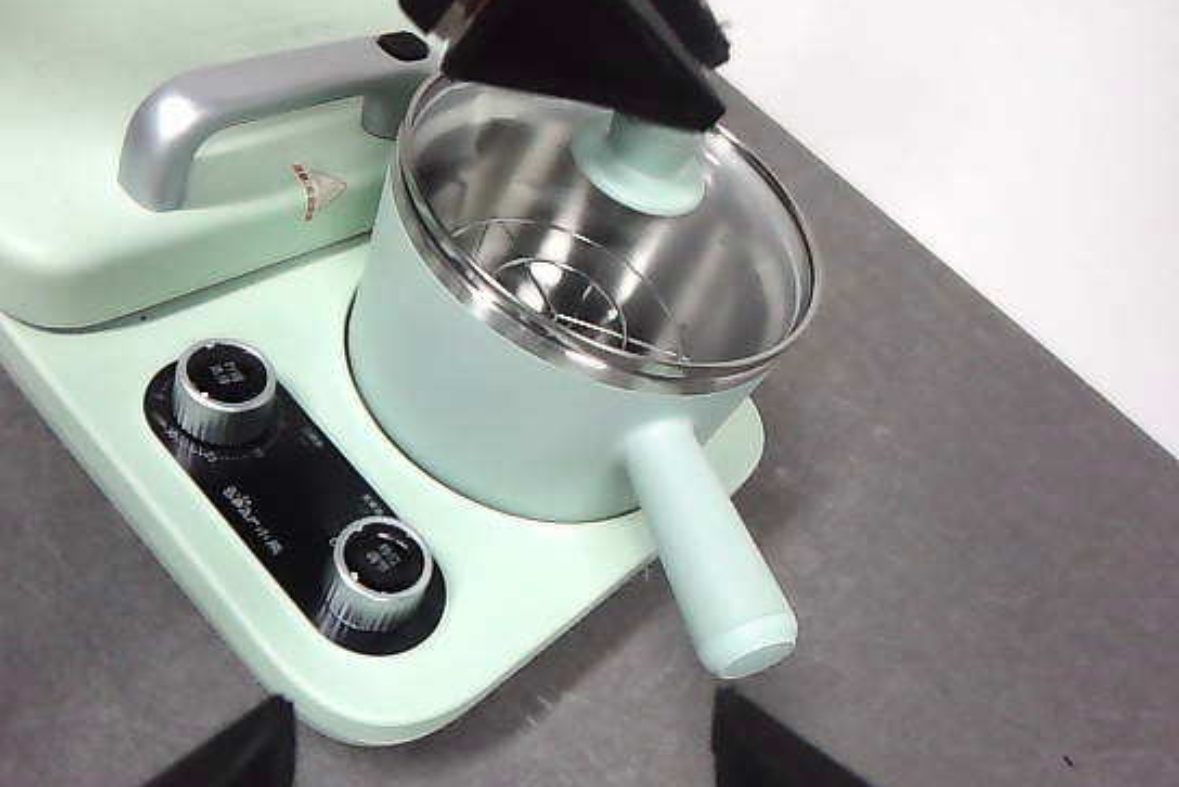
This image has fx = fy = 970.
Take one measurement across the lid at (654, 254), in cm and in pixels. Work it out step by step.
Physical span ≈ 15.4 cm
Edge pixels: (401, 207), (814, 284)
Apparent span = √((814 - 401)² + (284 - 207)²) = 420 px
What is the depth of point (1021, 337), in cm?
66.8
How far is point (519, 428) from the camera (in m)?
0.33
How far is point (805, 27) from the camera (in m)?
0.69
